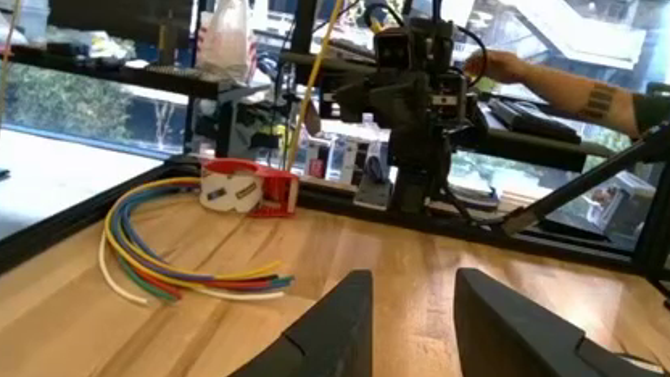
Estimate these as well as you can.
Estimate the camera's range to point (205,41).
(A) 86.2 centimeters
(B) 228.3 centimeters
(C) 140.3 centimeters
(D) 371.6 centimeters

B

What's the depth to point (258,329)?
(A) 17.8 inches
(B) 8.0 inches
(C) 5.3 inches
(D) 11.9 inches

A

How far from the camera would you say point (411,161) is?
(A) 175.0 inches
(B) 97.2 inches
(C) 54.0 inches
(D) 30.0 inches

D

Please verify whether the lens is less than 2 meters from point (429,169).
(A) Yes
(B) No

A

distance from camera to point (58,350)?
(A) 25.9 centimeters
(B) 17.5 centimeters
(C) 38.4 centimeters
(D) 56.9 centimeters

C

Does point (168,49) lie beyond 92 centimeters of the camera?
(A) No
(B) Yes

B

